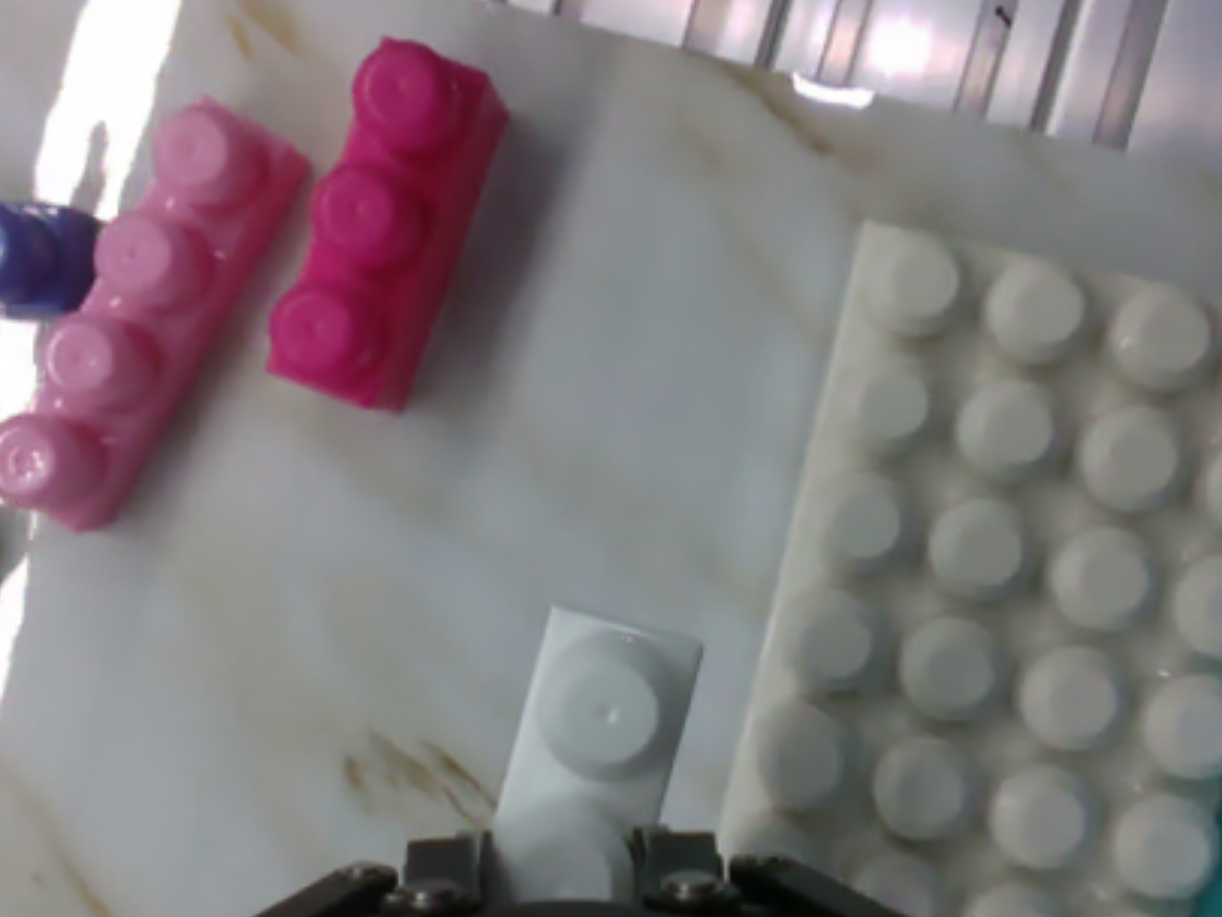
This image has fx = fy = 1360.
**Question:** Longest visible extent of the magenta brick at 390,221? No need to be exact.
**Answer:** ~9 centimeters

